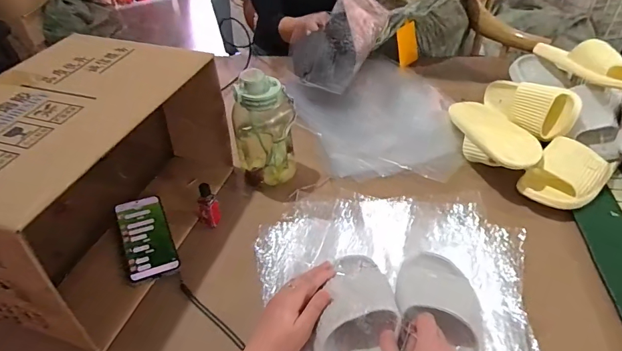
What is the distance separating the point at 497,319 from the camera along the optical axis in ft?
1.784

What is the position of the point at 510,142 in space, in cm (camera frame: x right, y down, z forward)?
(36.2, -6.0, 73.4)

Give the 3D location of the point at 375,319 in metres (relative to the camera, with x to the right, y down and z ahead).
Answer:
(0.080, 0.177, 0.498)

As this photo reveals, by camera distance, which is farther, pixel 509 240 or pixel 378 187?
pixel 378 187

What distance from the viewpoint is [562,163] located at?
0.715 metres

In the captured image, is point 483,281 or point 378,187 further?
point 378,187

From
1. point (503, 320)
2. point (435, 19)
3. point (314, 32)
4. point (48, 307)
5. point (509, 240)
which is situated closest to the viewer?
point (48, 307)

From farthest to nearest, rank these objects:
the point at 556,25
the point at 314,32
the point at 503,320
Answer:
the point at 556,25
the point at 314,32
the point at 503,320

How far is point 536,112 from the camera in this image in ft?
2.526

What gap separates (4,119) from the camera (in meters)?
0.518

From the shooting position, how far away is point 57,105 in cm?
54.1

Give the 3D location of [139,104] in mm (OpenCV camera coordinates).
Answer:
(-311, -129, 734)

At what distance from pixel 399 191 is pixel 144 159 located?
0.483 meters

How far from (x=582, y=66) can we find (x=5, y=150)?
96.4 centimetres

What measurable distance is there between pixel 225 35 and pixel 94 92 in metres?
1.066

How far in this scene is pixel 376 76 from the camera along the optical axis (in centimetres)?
104.6

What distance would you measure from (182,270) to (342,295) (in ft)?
0.876

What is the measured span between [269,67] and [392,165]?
0.519 metres

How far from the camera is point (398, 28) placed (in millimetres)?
1048

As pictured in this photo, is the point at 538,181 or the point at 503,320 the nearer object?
the point at 503,320

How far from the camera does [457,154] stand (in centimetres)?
80.7

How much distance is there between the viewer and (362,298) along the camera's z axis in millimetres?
517

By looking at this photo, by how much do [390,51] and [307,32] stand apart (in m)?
0.279
